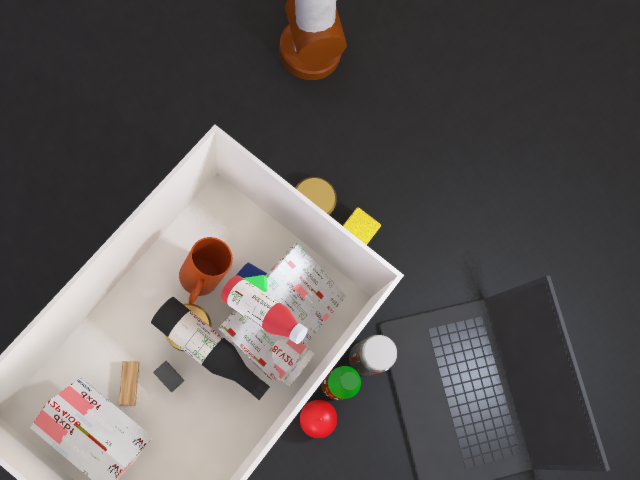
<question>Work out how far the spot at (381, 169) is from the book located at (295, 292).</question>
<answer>0.34 m</answer>
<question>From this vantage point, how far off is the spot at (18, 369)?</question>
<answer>1.16 m</answer>
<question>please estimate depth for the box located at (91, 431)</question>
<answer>1.15 m</answer>
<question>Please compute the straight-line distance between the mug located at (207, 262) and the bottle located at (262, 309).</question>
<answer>0.24 m</answer>
